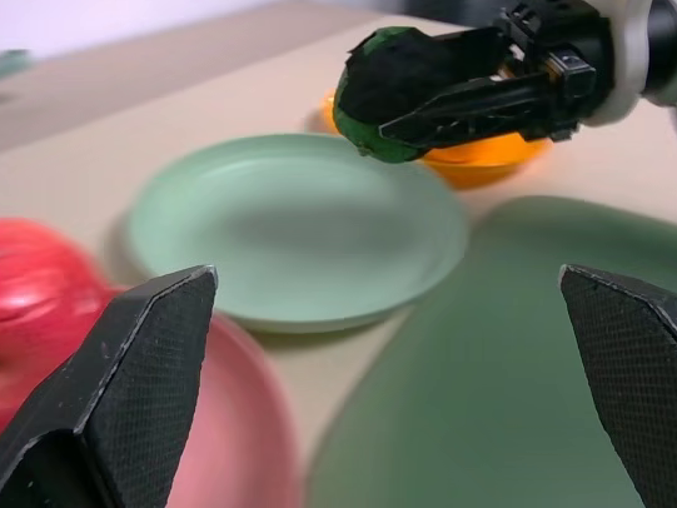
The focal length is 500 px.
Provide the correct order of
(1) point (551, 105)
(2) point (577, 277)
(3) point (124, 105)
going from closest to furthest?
1. (2) point (577, 277)
2. (1) point (551, 105)
3. (3) point (124, 105)

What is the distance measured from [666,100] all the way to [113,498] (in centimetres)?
28.7

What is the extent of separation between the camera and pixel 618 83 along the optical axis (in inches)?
8.50

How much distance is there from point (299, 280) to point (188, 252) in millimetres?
66

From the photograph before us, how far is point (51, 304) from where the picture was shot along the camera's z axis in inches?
6.85

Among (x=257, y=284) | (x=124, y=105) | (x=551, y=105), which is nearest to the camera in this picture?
(x=551, y=105)

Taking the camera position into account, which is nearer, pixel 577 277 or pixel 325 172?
pixel 577 277

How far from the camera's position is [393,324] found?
9.70 inches

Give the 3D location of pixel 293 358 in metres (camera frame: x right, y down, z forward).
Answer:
(-0.020, 0.048, 0.227)

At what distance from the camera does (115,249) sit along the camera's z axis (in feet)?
0.921

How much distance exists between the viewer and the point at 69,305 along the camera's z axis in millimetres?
180

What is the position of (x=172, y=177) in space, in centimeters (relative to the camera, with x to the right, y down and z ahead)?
(-10.8, -5.0, 32.1)

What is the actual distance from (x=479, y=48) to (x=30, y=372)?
0.246 meters

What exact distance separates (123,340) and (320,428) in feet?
0.474

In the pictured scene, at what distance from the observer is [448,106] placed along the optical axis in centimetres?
20.2

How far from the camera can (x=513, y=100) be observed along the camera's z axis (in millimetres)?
202

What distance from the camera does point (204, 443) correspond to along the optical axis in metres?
0.185

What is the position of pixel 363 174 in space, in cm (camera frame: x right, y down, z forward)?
(1.8, -5.7, 35.1)

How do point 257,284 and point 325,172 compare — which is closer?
point 257,284

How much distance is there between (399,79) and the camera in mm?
215

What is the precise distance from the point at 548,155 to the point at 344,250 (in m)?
0.222

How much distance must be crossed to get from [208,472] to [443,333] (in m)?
0.124

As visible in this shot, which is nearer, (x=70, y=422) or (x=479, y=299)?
(x=70, y=422)
